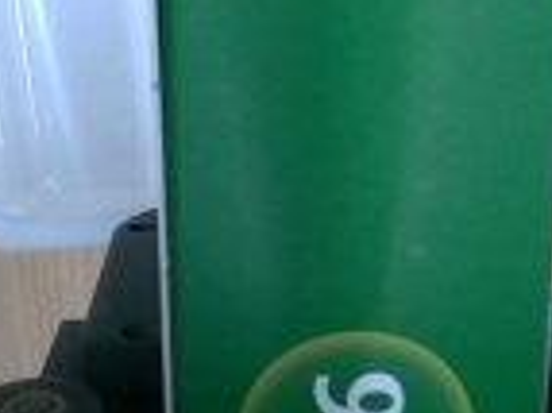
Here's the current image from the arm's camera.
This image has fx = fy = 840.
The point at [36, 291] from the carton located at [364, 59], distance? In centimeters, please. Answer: Just about 29.3 centimeters.
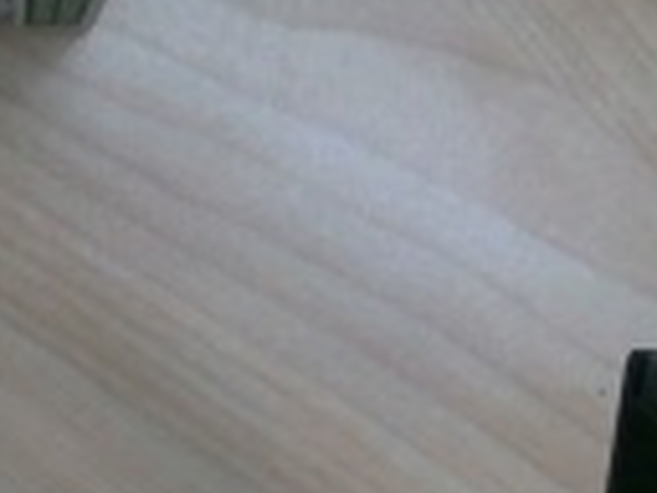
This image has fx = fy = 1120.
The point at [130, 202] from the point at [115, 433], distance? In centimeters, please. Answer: Just about 3.8 centimeters.
